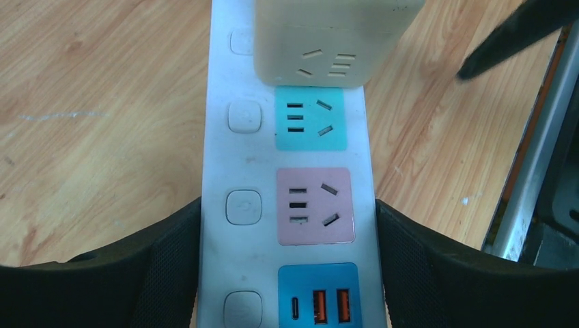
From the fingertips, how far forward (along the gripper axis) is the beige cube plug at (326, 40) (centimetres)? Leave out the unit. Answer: 2.4
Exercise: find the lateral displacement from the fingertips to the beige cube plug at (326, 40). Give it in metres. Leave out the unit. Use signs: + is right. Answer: +0.012
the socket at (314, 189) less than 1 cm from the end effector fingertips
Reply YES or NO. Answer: NO.
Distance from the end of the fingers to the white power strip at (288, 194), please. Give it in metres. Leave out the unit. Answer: 0.024
